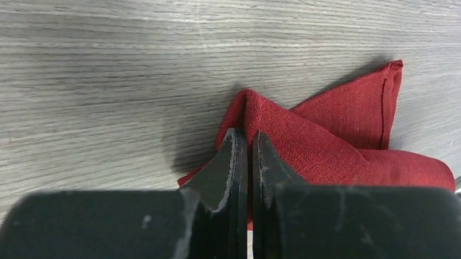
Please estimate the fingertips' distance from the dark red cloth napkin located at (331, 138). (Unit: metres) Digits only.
0.063
